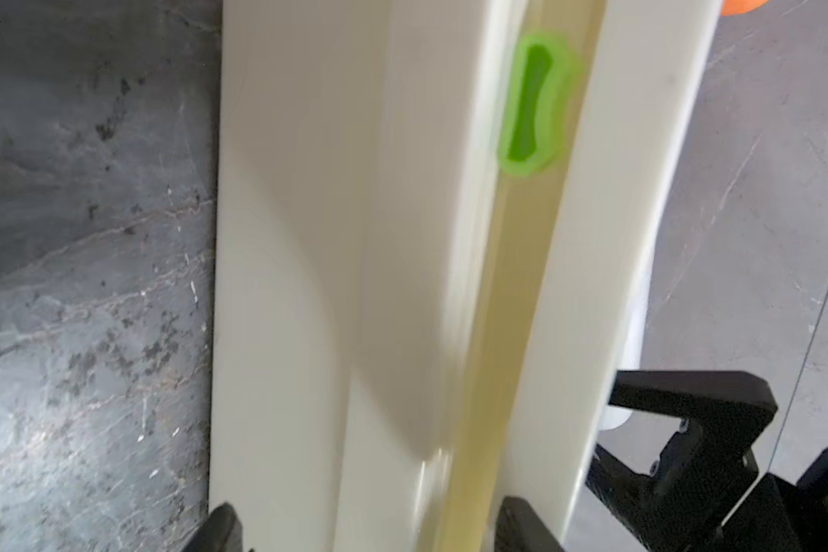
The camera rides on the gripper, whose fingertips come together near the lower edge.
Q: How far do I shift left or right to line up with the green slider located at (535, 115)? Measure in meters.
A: Estimate: 0.027 meters to the right.
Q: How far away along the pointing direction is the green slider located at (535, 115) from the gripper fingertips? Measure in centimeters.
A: Around 2.1 centimeters forward.
